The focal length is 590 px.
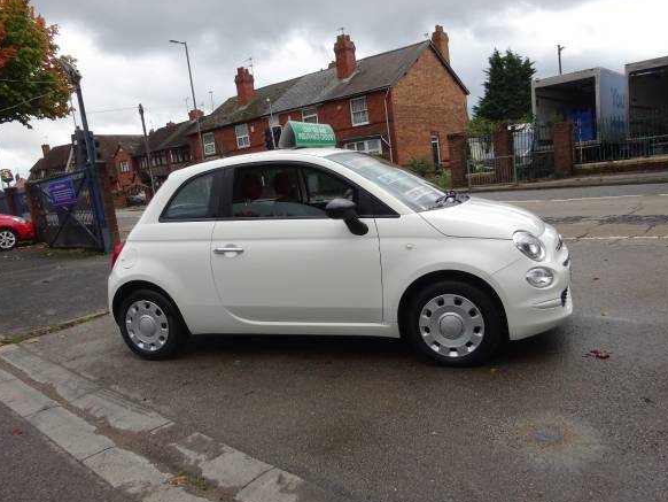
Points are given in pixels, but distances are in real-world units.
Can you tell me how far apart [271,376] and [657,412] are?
104 inches

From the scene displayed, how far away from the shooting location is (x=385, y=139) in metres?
37.9

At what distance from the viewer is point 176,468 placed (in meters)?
3.33

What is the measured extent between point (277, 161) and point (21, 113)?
22.8 m

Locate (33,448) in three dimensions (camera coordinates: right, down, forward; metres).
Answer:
(-1.93, 1.27, 3.79)

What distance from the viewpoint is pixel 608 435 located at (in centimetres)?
308

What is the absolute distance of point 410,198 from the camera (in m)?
4.40

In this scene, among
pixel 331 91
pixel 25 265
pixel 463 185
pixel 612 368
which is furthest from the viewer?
pixel 331 91

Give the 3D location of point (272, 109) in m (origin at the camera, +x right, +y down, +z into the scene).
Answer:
(-4.59, -10.56, 43.84)

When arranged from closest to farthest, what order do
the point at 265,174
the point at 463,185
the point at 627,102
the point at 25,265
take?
the point at 265,174 → the point at 25,265 → the point at 627,102 → the point at 463,185

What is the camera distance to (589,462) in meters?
2.87

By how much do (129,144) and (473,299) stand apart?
2925 inches

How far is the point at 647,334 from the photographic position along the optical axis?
4415 mm

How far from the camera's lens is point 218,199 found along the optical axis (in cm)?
478

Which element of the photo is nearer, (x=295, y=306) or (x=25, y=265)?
(x=295, y=306)

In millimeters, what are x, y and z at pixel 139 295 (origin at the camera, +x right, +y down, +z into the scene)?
(-1673, 385, 5058)

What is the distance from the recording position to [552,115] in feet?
72.8

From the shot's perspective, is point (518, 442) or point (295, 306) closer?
point (518, 442)

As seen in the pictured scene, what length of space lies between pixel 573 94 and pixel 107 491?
77.2 feet

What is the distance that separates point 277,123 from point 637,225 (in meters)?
35.9

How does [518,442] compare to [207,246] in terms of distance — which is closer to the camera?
[518,442]

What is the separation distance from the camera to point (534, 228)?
168 inches

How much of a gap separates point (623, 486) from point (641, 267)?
15.1ft
